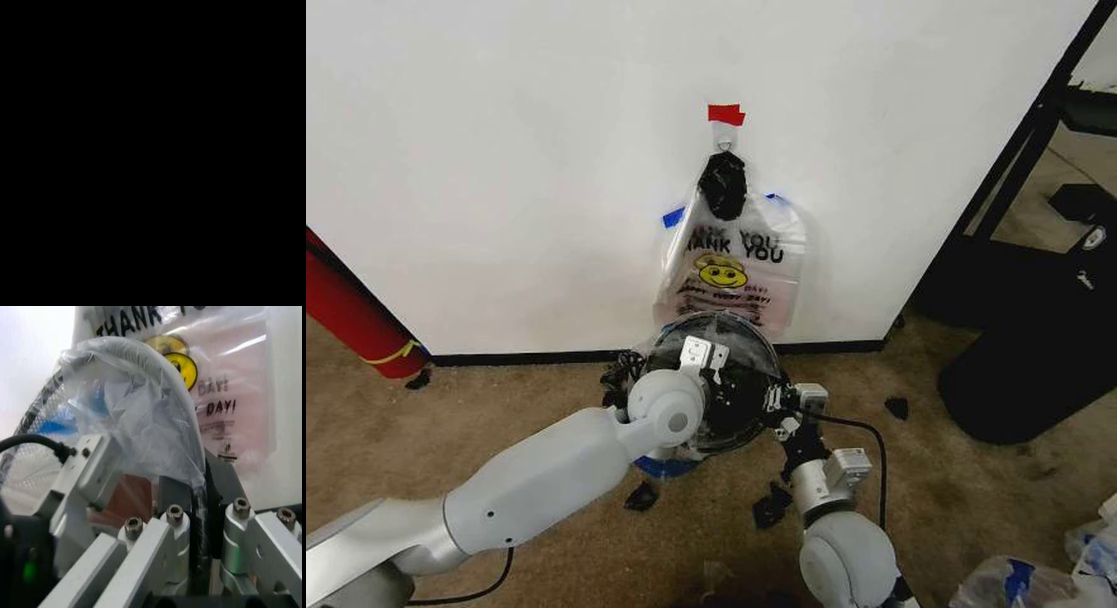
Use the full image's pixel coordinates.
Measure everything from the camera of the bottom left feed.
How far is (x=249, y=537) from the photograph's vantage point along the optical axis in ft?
0.26

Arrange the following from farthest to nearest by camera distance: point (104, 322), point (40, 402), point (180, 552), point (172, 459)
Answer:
point (104, 322)
point (40, 402)
point (172, 459)
point (180, 552)

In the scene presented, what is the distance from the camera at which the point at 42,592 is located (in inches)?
4.85

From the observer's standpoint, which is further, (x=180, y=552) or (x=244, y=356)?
(x=244, y=356)

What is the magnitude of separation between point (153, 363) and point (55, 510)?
0.313 ft

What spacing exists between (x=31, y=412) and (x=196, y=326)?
0.772ft

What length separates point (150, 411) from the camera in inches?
4.85

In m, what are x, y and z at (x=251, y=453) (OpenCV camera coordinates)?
(0.171, -0.004, 0.334)

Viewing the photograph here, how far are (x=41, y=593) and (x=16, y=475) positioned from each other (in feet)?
0.36

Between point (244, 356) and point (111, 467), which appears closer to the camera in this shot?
point (111, 467)

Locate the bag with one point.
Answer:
(133,414)

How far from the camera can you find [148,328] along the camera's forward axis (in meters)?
0.34

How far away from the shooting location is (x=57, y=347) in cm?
40.7

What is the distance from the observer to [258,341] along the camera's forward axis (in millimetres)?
269

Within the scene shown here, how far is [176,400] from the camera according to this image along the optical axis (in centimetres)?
11.3

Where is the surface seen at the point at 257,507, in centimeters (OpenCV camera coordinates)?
(26.2, 9.4, 48.1)

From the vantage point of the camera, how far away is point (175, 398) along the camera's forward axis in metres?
0.11

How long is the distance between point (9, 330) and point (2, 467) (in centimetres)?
31.6
